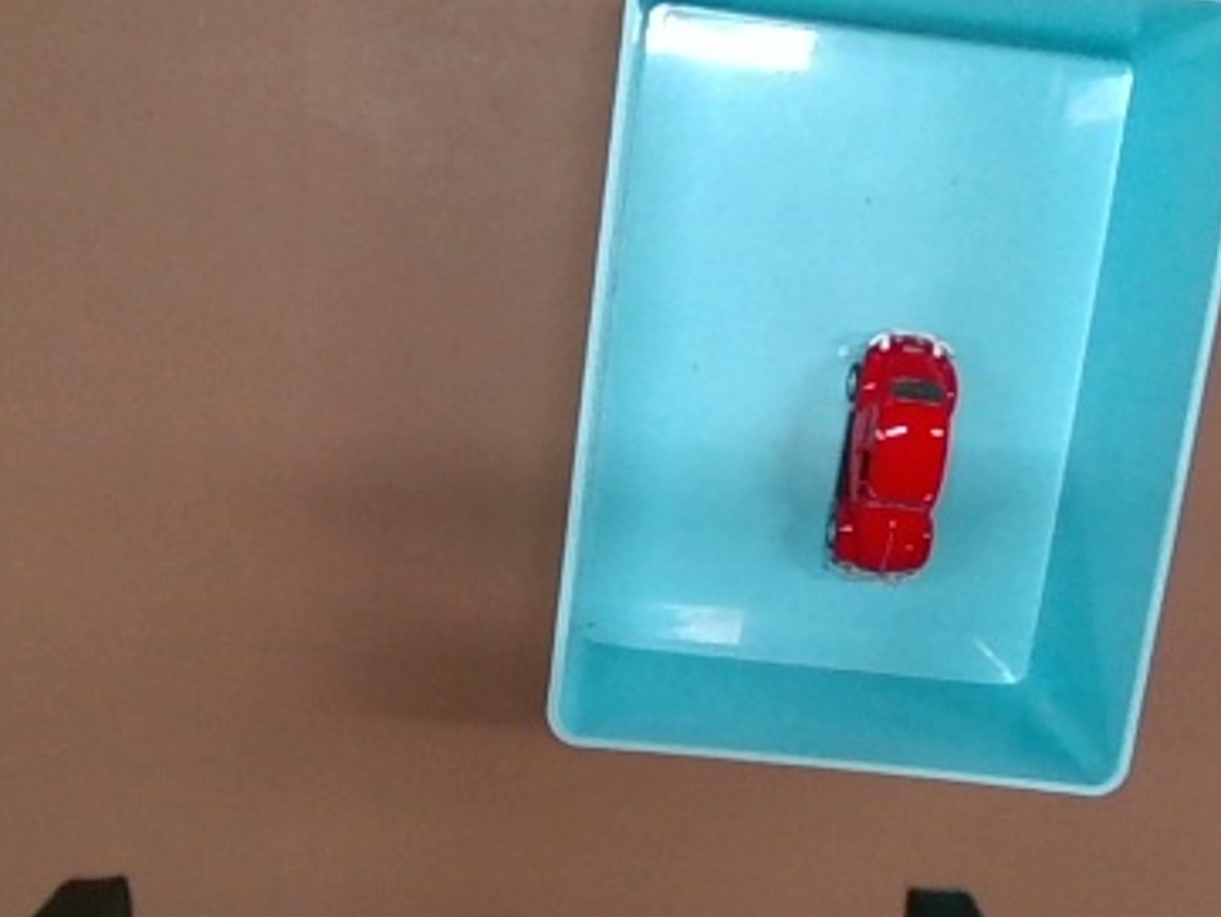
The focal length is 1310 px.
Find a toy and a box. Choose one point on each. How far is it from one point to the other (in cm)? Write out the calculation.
Toy: at (897, 455), depth ≈ 57.5 cm
Box: at (1155, 411), depth ≈ 53.3 cm
Gap in the image plane ≈ 9.8 cm
Depth gap = 57.5 − 53.3 = 4.2 cm
Total distance = √(gap in the image plane² + depth gap²) = √(9.8² + 4.2²) = 10.7 cm
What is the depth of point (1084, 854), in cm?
64.7
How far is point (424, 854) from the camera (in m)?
0.641
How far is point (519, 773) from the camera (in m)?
0.635
